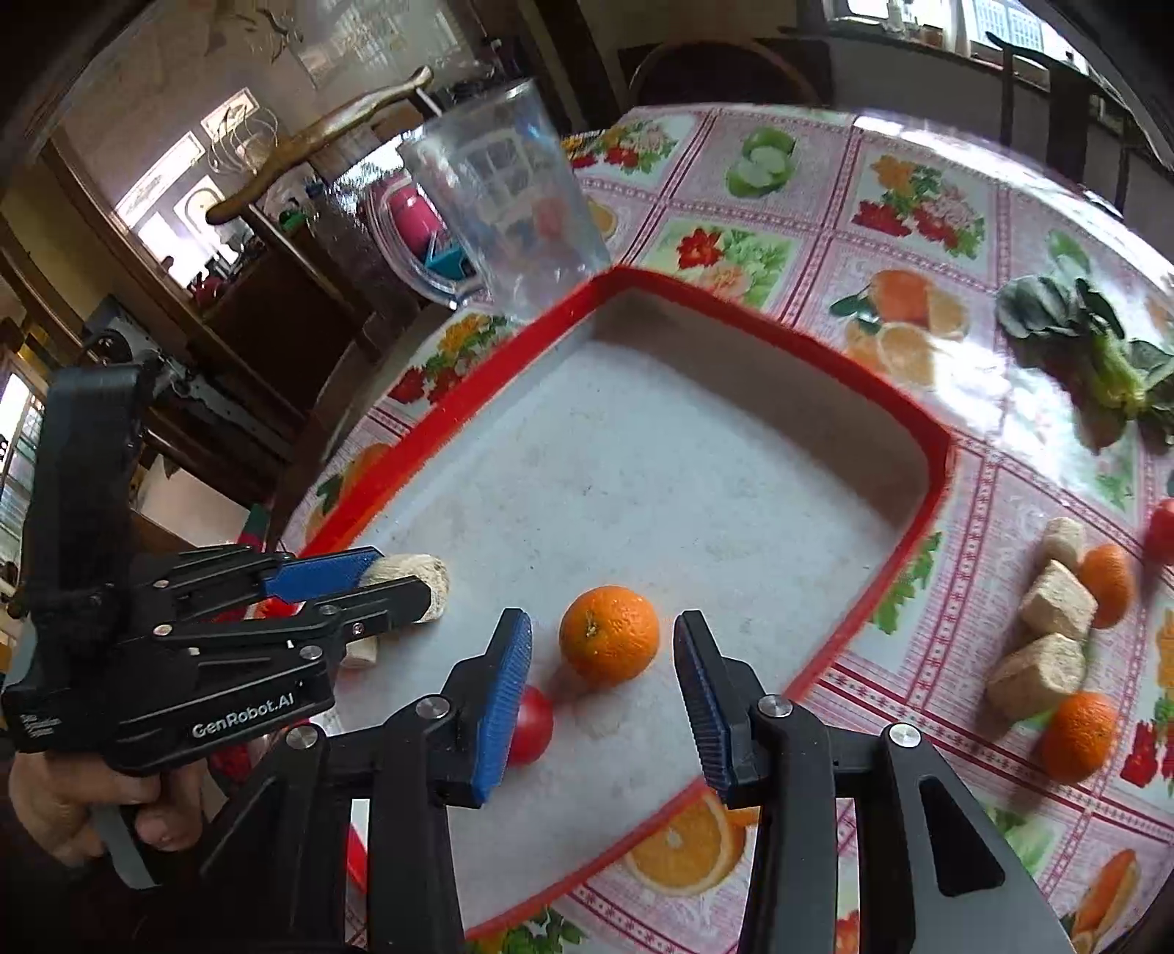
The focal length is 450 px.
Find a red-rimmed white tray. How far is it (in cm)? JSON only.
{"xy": [662, 442], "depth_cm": 20.3}
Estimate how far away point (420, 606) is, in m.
0.171
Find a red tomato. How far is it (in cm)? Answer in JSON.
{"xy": [536, 713], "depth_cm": 14.6}
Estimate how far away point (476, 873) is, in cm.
13.7
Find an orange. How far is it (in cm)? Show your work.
Location: (609, 634)
Opposite edges: (574, 669), (645, 599)
Apparent span = sqrt((645 - 574)^2 + (669 - 599)^2) = 100 px
Actual span: about 3.4 cm
Depth = focal length * actual span / apparent span = 450 * 3.4 / 100 = 15.3 cm
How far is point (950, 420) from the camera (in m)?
0.162
